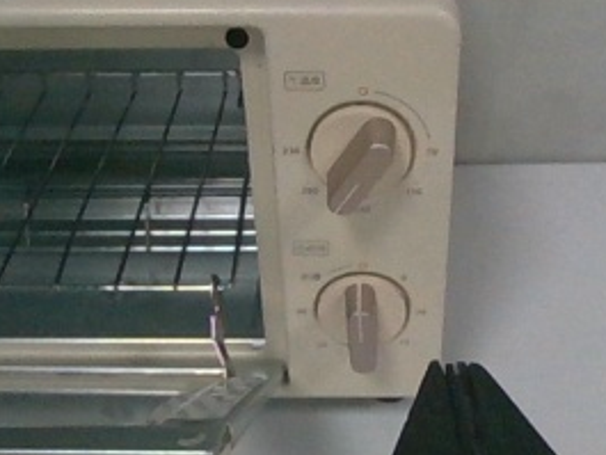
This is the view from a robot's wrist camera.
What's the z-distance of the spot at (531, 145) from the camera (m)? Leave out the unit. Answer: 0.567
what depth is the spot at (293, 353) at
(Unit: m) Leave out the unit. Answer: 0.373
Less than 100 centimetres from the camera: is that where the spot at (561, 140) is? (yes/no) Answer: yes
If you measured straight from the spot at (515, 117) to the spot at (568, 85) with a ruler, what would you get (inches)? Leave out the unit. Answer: 1.5
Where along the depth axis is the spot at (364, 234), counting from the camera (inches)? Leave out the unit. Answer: 13.1
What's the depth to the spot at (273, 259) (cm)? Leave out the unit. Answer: 34.4
